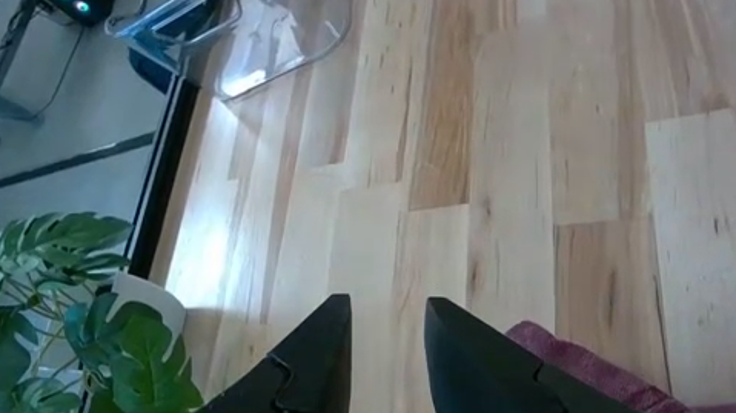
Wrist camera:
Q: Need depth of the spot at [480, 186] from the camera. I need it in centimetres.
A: Looks like 29 centimetres.
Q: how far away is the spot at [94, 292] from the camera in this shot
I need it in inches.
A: Roughly 11 inches from the viewpoint.
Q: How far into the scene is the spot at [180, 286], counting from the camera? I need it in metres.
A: About 0.39 metres.
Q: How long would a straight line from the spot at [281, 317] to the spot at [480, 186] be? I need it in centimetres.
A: Somewhere around 15 centimetres.
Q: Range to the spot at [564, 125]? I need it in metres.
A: The depth is 0.27 metres.
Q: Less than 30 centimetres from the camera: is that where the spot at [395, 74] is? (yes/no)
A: no
